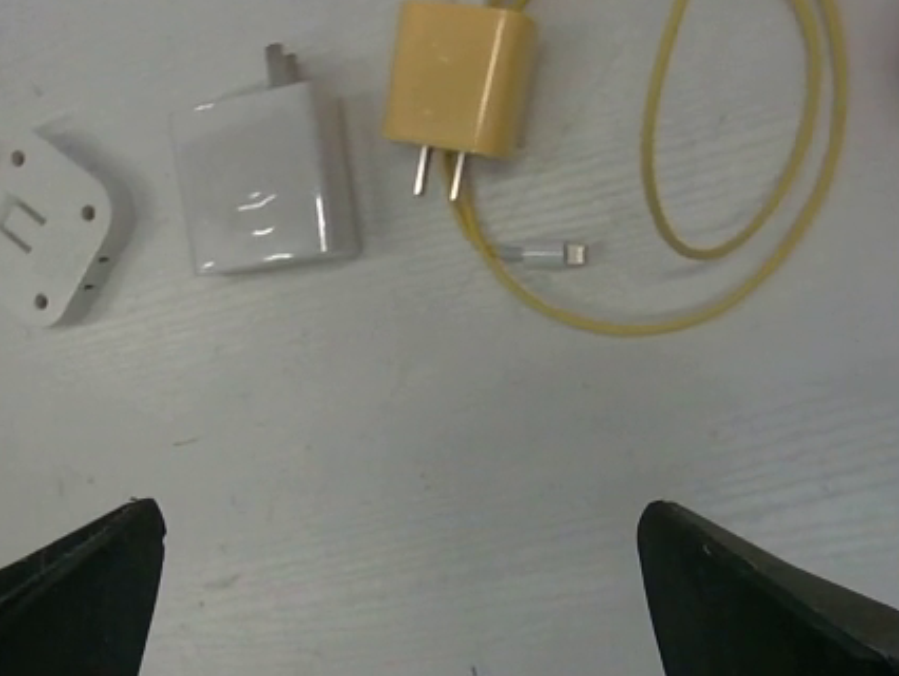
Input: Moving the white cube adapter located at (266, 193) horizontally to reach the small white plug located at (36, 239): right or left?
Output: left
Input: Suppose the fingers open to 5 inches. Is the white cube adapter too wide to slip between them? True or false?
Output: false
